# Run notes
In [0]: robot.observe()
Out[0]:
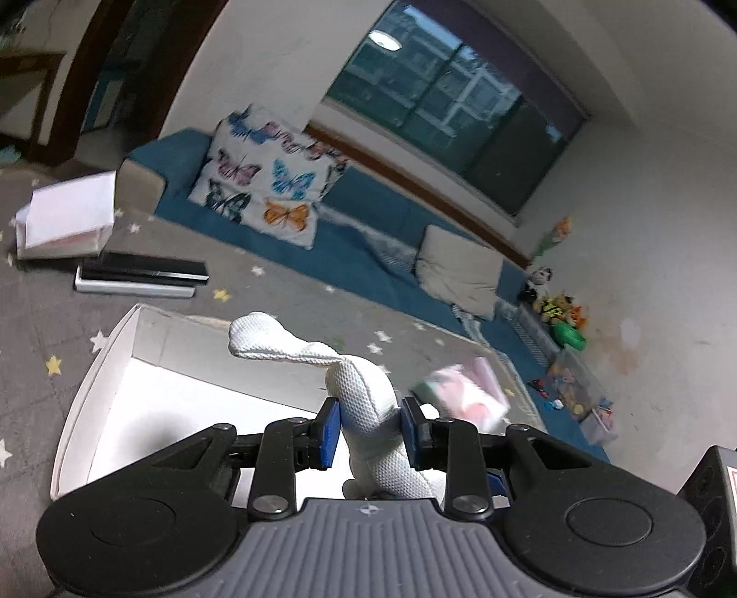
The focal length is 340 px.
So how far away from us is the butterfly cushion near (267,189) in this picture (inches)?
~55.1 inches.
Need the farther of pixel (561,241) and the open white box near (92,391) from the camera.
Pixel (561,241).
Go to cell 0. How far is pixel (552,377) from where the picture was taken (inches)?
~73.1 inches.
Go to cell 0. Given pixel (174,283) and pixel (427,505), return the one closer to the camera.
Pixel (427,505).
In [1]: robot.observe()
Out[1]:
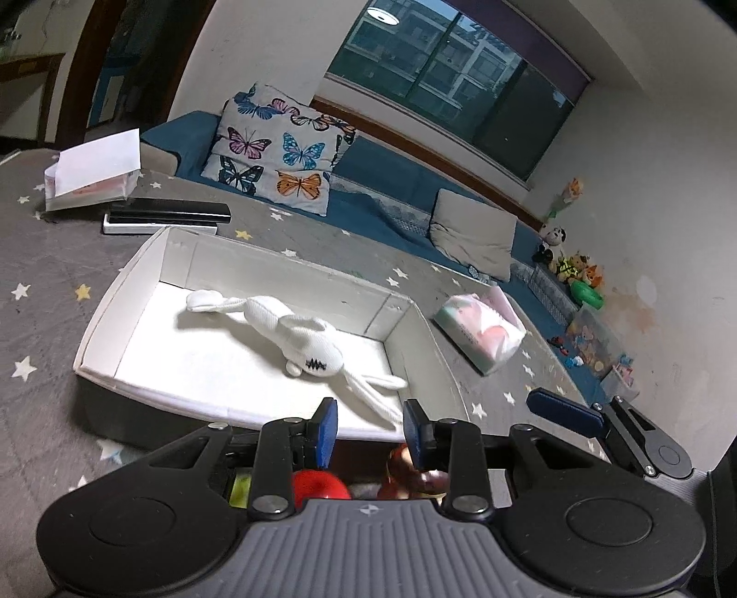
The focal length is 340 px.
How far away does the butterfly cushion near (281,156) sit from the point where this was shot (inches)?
~55.2 inches.
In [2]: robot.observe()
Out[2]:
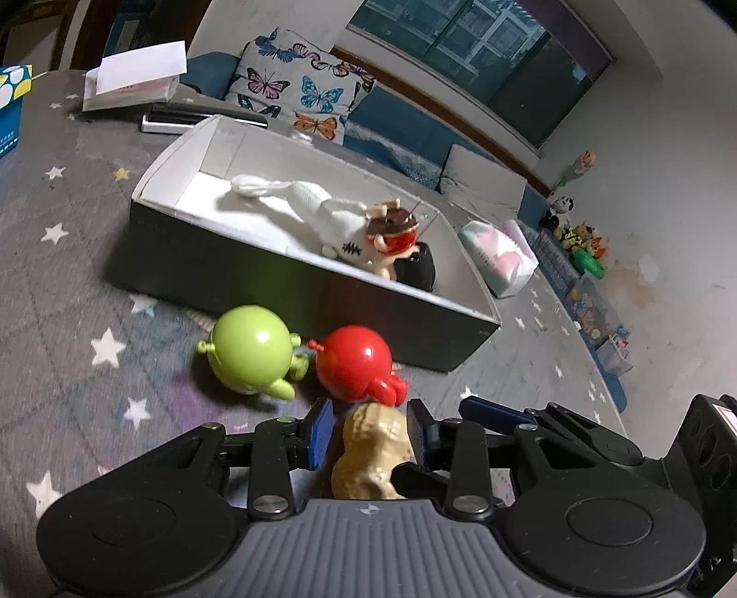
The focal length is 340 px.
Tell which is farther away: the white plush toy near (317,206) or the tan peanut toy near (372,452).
The white plush toy.
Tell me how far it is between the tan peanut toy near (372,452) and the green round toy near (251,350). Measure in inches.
~3.3 inches.
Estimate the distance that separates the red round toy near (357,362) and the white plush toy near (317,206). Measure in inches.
~6.5 inches.
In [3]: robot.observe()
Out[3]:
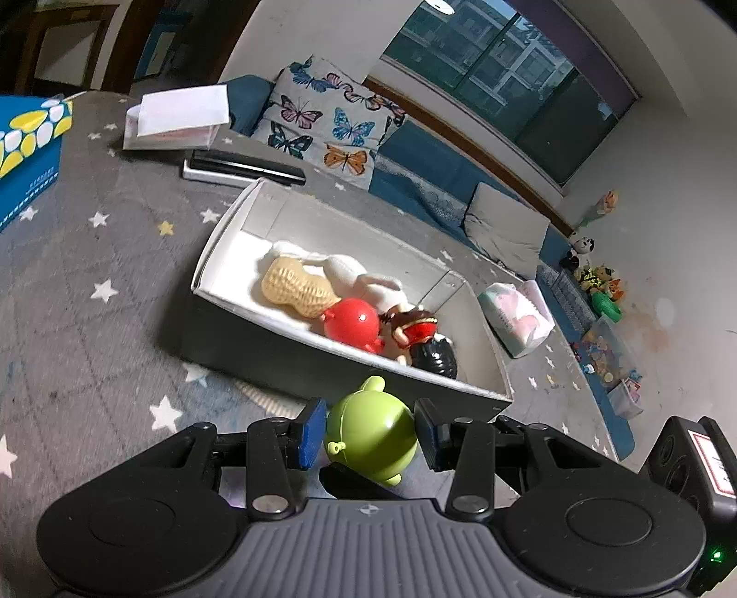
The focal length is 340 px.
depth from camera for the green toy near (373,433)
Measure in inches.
~5.7 inches.
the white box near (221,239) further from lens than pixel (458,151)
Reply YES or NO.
NO.
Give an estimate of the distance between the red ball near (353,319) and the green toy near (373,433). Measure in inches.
~6.0 inches.
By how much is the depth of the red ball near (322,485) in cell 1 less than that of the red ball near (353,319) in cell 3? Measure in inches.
3.7 inches.
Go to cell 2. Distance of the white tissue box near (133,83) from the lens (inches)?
~10.0 inches.
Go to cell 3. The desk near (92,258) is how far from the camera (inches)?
~8.8 inches.
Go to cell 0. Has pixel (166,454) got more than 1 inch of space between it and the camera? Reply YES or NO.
YES.
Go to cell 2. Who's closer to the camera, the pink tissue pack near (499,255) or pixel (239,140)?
Pixel (239,140).
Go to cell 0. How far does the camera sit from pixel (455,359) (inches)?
~26.7 inches.
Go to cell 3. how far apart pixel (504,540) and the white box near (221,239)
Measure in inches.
~10.2 inches.
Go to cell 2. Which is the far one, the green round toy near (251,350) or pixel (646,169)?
Pixel (646,169).
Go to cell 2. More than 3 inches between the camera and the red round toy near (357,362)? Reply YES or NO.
YES.
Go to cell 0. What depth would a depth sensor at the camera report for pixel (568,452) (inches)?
~3.0 inches.
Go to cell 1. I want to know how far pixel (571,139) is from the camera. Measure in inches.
~93.0 inches.
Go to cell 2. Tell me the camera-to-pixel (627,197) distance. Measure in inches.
~71.8 inches.
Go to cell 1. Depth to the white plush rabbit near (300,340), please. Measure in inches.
~11.4 inches.
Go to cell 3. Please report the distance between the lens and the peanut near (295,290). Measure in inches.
~11.6 inches.
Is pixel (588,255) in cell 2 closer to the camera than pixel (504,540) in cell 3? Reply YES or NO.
NO.
